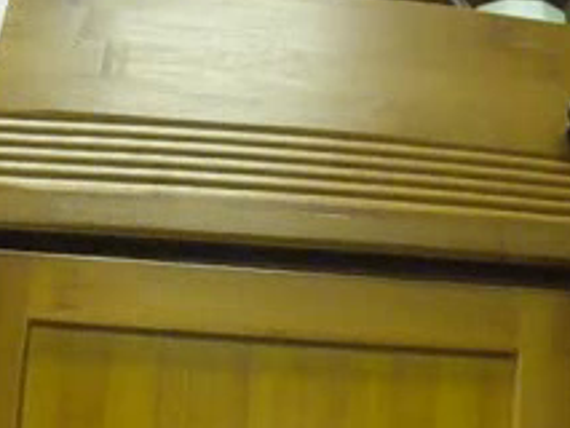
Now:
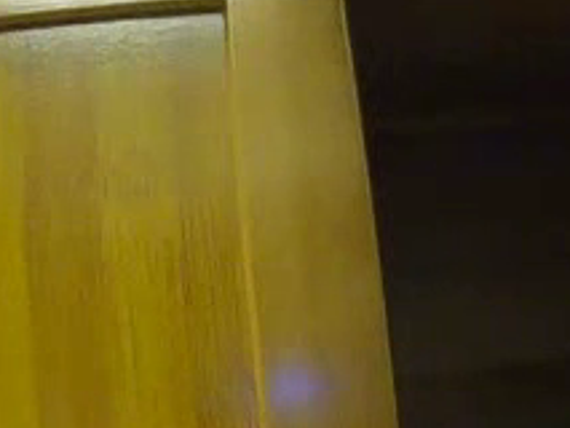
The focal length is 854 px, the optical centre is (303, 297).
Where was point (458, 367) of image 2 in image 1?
out of view
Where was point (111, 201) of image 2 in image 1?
out of view
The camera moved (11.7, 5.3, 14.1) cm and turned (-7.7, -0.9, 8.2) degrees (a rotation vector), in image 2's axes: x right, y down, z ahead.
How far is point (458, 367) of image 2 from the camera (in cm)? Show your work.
Same point in image 1: out of view, so can't triangulate
Estimated depth ≈ 56.3 cm
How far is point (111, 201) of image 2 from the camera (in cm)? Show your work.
Same point in image 1: out of view, so can't triangulate
Estimated depth ≈ 20.8 cm
